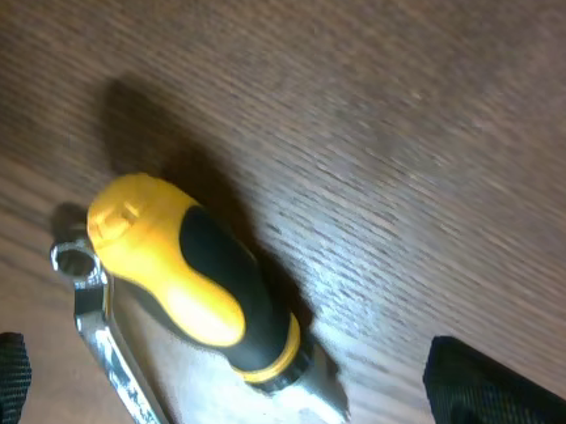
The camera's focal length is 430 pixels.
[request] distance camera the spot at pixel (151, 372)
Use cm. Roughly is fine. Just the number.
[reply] 15
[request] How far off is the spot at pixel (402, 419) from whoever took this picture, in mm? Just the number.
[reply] 173
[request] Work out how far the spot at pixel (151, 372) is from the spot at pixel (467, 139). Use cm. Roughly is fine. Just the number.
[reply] 13
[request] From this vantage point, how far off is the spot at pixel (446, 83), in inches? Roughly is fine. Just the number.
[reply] 4
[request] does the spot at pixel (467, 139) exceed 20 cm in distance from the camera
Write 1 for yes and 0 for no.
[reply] 0
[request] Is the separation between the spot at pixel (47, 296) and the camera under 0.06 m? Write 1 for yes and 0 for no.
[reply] 0
